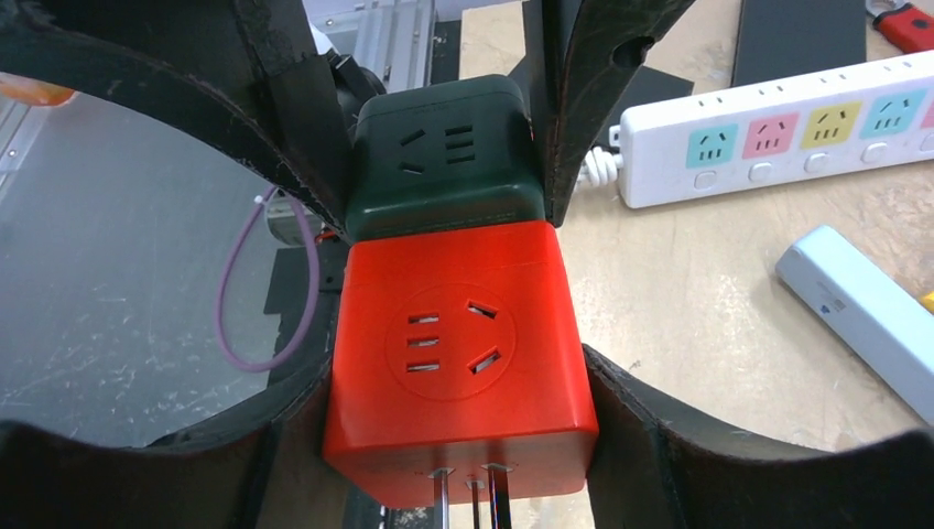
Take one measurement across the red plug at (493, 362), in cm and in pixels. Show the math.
Physical span ~ 5.8 cm
Edges: (332, 381), (582, 353)
Span in pixels = sqrt((582 - 332)**2 + (381 - 353)**2) = 252 px
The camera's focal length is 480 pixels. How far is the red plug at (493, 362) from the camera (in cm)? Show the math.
Distance from the camera = focal length * physical span / span in pixels = 480 * 5.8 / 252 = 11.0 cm
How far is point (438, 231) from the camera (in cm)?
13.3
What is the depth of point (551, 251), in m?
0.12
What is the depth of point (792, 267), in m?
0.33
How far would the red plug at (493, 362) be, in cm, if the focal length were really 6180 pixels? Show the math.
Distance from the camera = focal length * physical span / span in pixels = 6180 * 5.8 / 252 = 142.2 cm
